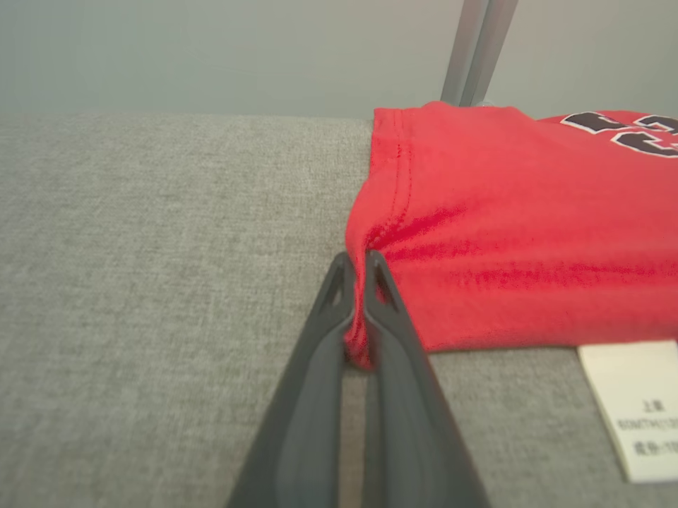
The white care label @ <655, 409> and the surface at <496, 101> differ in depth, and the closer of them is the white care label @ <655, 409>.
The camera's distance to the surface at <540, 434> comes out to 7.6 cm.
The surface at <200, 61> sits 42.5 cm from the camera.
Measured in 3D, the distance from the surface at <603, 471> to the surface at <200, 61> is 51.3 cm.
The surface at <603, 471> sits 7.1 cm from the camera.
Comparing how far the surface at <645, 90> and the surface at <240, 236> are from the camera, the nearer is the surface at <240, 236>.
